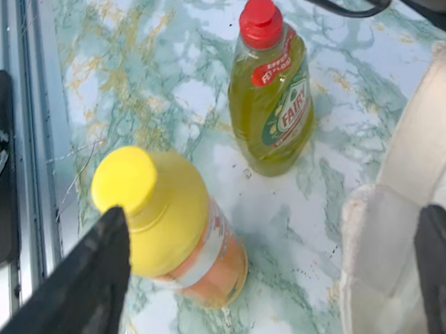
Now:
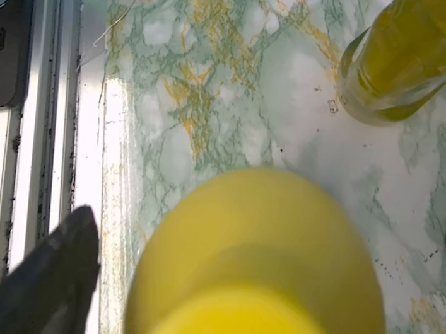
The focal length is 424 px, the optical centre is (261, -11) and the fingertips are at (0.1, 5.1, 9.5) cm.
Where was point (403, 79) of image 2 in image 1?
[255, 124]
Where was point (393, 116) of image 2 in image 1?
[280, 161]
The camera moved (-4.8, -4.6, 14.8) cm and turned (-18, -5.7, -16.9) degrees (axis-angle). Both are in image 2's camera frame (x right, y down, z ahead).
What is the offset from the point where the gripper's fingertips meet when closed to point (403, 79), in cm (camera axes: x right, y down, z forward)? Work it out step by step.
In image 1: (255, 124)
Lens distortion: small
With the camera's turn undone = (255, 124) rotated by (18, 5.7, 16.9) degrees = (278, -13)
Shift in x = 278 − 403 = -125 px
Pixels from centre = 278 − 261 = 17 px
Depth = (focal length × move right − pixels from centre × move ahead) ÷ shift = (424 × (-4.8) − 17 × 14.8) ÷ (-125) = (-2035.2 − 251.6) ÷ (-125) = -2286.8 ÷ (-125) = 18.3 cm
Right of the camera ≈ 6.1 cm
Down from the camera ≈ 3.6 cm
Offset = (right, down, depth) − fingertips = (6.1, 3.6, 18.3) − (0.1, 5.1, 9.5) = (6.0, -1.5, 8.8) cm
Is that point where the fingertips would close? no
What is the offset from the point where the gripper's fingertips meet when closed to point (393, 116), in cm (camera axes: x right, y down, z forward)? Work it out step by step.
In image 1: (280, 161)
Lens distortion: small
With the camera's turn undone = (280, 161) rotated by (18, 5.7, 16.9) degrees = (291, 26)
Shift in x = 291 − 393 = -102 px
Pixels from centre = 291 − 261 = 30 px
Depth = (focal length × move right − pixels from centre × move ahead) ÷ shift = (424 × (-4.8) − 30 × 14.8) ÷ (-102) = (-2035.2 − 444) ÷ (-102) = -2479.2 ÷ (-102) = 24.3 cm
Right of the camera ≈ 7.5 cm
Down from the camera ≈ 6.8 cm
Offset = (right, down, depth) − fingertips = (7.5, 6.8, 24.3) − (0.1, 5.1, 9.5) = (7.4, 1.7, 14.8) cm
Is that point where the fingertips would close? no
